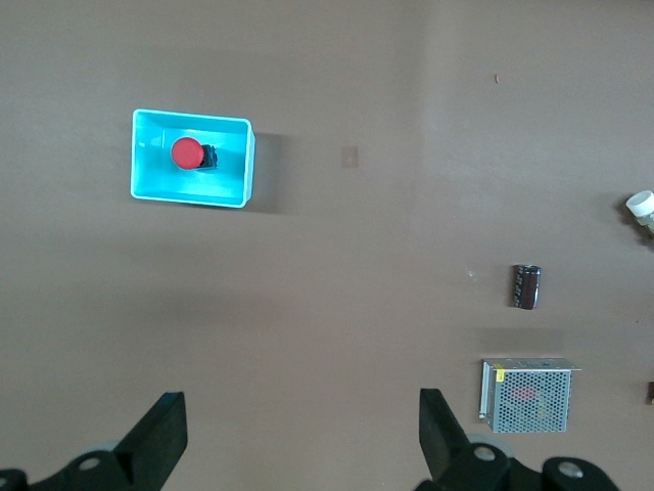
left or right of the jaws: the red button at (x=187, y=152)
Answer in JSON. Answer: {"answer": "left"}
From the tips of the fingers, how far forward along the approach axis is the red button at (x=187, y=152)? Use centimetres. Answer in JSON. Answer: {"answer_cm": 32.4}
